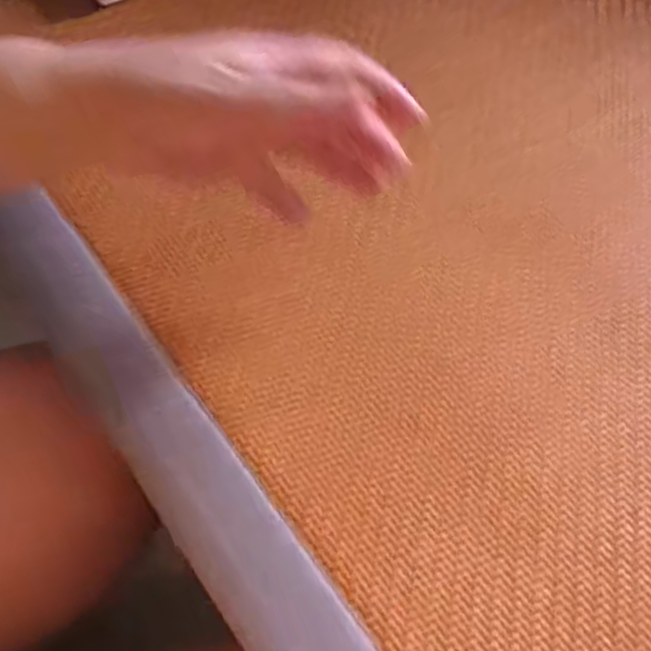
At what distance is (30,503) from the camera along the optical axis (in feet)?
1.36

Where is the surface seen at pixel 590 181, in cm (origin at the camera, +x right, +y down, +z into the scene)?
(15.9, -8.6, 45.2)

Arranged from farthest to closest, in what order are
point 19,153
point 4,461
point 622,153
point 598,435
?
point 622,153, point 4,461, point 598,435, point 19,153

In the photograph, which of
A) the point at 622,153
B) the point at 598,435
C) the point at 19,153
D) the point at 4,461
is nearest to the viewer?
the point at 19,153

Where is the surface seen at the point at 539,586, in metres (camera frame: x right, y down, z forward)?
(0.095, 0.115, 0.345)

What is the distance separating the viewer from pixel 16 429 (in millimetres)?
417

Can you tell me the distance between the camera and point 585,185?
45.1 cm

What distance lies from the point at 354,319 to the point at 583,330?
4.78 inches

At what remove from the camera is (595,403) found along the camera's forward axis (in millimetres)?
385

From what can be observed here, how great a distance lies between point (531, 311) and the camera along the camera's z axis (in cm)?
41.4

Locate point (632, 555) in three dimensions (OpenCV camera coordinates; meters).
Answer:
(0.139, 0.104, 0.349)

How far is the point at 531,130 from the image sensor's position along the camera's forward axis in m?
0.47

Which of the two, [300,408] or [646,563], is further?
[300,408]

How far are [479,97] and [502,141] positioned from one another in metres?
0.04

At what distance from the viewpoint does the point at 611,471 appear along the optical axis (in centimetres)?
36.8

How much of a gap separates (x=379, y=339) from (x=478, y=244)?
0.272 feet

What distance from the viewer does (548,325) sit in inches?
16.10

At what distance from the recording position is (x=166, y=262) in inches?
16.95

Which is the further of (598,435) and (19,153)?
(598,435)

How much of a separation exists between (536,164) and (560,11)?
143 mm

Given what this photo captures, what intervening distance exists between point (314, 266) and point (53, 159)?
0.15 meters

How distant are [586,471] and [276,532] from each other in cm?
14.9

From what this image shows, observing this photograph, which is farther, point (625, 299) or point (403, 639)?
point (625, 299)
